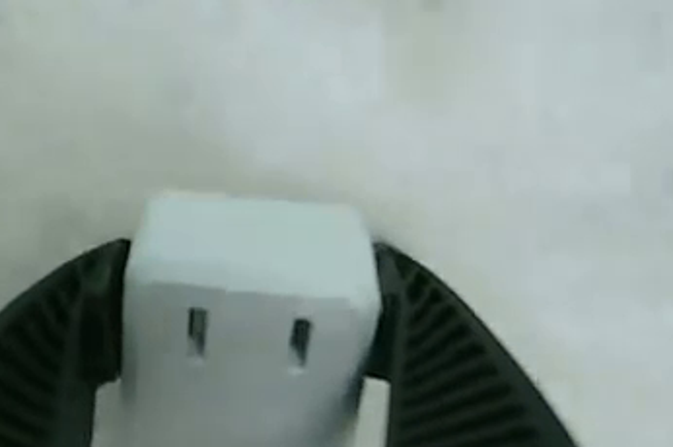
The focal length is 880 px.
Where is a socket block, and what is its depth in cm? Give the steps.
Location: (242, 360)
Edges: (121, 378), (359, 397)
Span in the image = √((359 - 121)² + (397 - 378)²) = 239 px
Physical span ≈ 3.3 cm
Depth = focal length · physical span / span in the image = 880 · 3.3 / 239 = 12.2 cm
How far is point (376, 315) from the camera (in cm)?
11.7
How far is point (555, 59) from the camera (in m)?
0.120
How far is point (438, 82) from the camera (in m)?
0.124
